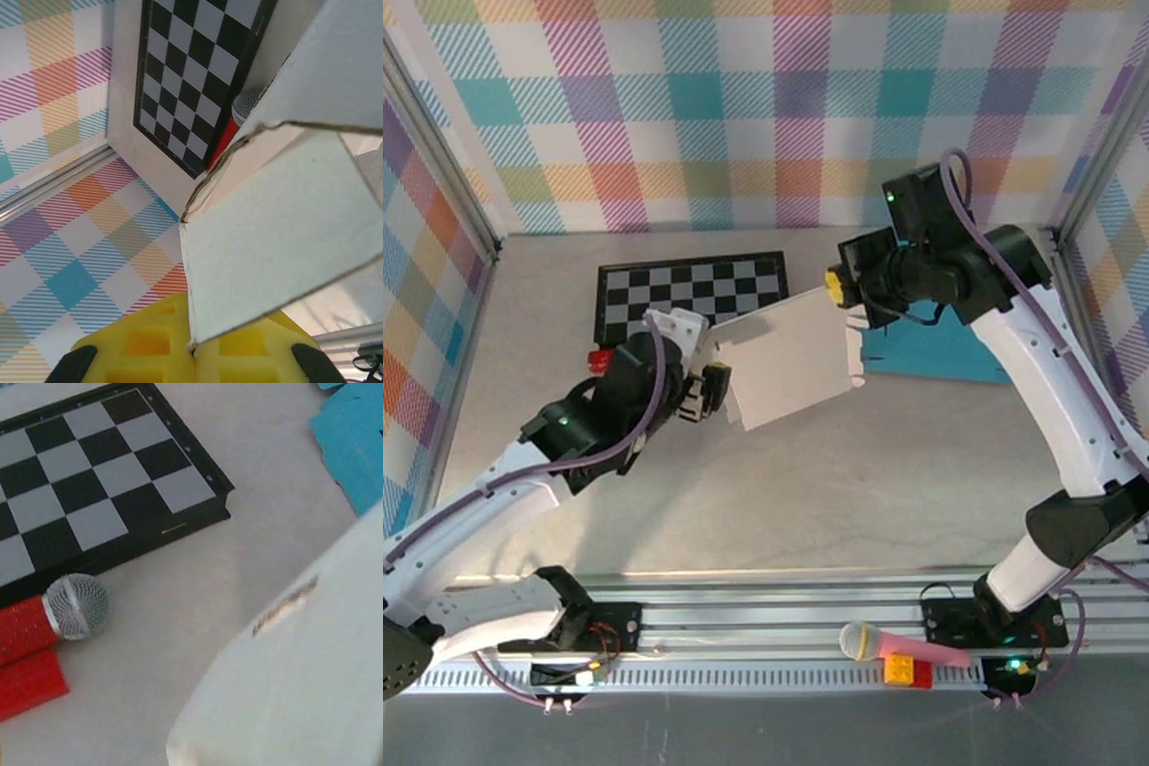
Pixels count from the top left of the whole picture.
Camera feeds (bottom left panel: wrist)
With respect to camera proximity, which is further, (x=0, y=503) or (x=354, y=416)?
(x=354, y=416)

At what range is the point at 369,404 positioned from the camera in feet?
1.557

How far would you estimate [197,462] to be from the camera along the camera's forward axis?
410 mm

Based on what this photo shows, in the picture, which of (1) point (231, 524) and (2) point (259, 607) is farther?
(1) point (231, 524)

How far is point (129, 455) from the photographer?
0.413m

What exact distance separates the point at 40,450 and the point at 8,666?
0.200m

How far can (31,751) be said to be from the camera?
0.323 metres

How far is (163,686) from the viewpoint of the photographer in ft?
1.145

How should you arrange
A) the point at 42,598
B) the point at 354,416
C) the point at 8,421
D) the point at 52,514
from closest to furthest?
1. the point at 42,598
2. the point at 52,514
3. the point at 8,421
4. the point at 354,416

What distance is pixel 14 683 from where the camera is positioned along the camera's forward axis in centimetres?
32.4

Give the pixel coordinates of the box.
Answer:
[354,666]

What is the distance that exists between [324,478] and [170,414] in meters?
0.161

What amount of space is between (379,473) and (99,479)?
0.254 m

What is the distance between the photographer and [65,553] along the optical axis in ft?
1.177

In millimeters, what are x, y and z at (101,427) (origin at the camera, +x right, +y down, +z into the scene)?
(-85, -139, 431)

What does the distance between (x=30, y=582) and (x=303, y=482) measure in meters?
0.270

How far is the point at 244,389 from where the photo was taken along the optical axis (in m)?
0.522

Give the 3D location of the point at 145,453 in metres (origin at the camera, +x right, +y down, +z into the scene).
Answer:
(-0.042, -0.109, 0.415)
